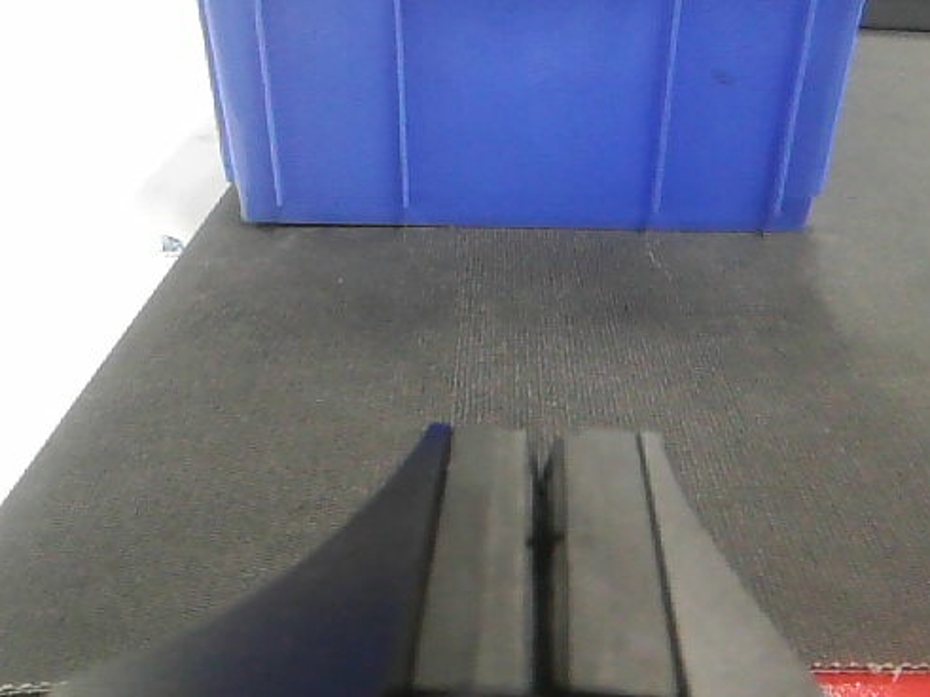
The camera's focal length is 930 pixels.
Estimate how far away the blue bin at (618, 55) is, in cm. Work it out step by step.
True size ≈ 31.7 cm
Endpoints: (207, 55), (851, 55)
Size in the image = 851 − 207 = 644 px
Distance from the camera = focal length × true size / size in the image = 930 × 31.7 / 644 = 45.8 cm
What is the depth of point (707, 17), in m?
0.454
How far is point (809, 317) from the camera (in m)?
0.428
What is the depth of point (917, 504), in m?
0.312
